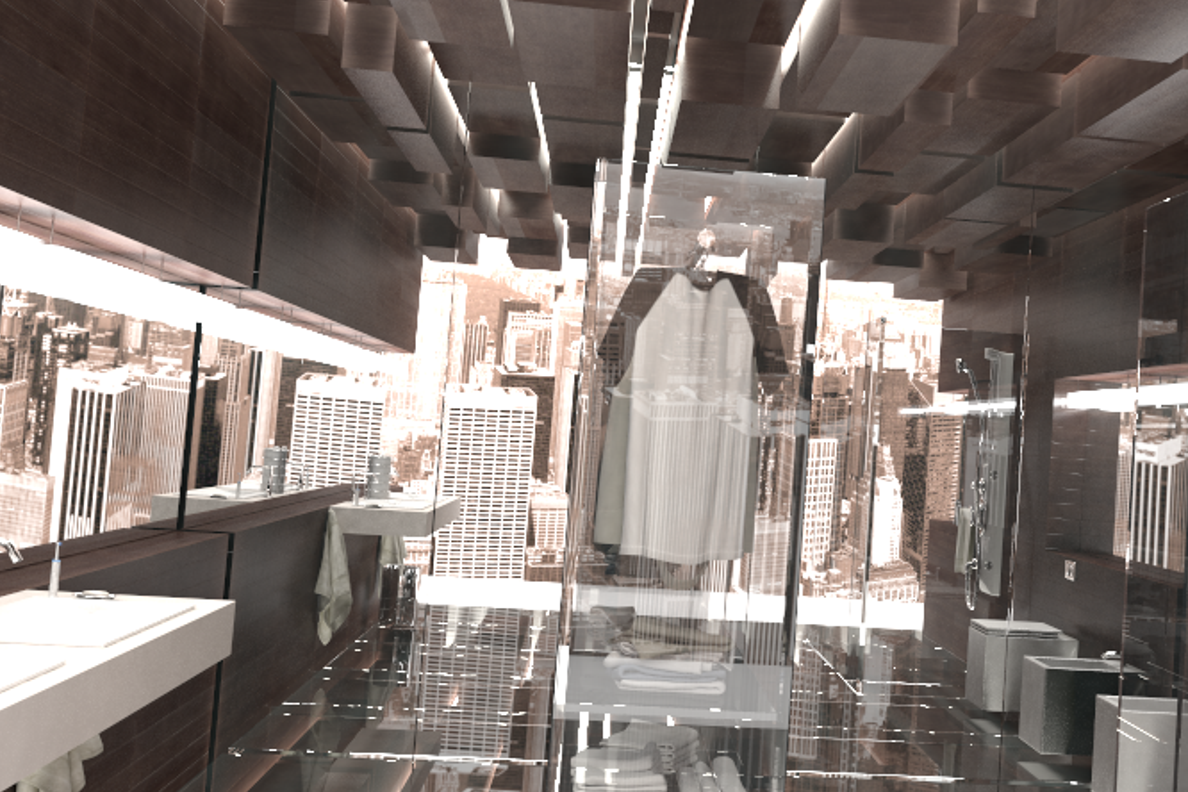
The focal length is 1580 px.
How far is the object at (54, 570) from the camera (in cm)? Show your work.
Opposite edges: (57, 541), (52, 598)
Real size ≈ 13.3 cm
Size in the image = √((57 − 52)² + (598 − 541)²) = 57 px
Distance = focal length × real size ÷ size in the image = 1580 × 13.3 ÷ 57 = 368.7 cm
